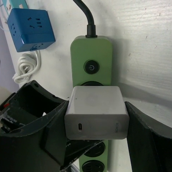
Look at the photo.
the white charger plug at (96, 113) - width (millimetres)	51
distance from camera to the white charger plug at (96, 113) (millimetres)	116
